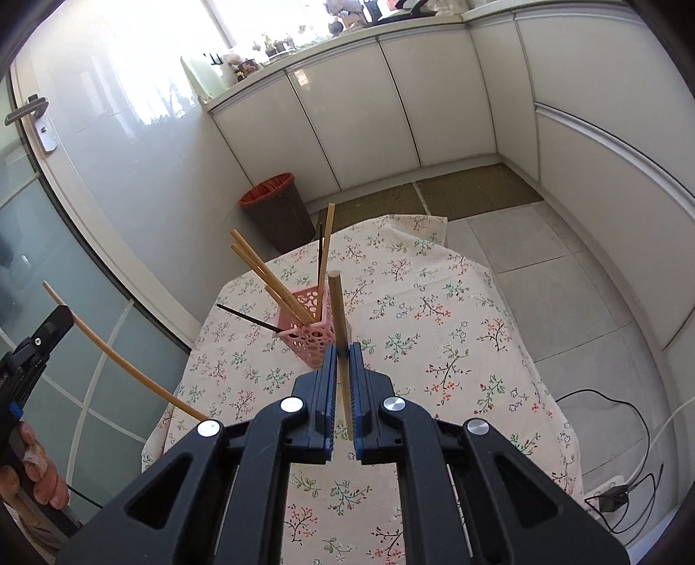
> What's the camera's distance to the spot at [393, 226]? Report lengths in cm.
Around 55.2 cm.
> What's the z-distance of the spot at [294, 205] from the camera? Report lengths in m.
Around 1.064 m.
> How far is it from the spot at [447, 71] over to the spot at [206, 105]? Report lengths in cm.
Around 106.2 cm.
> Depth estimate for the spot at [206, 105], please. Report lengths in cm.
Around 89.0 cm.
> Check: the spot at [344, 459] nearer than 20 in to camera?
Yes.
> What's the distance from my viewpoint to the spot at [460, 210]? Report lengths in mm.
Around 948 mm.
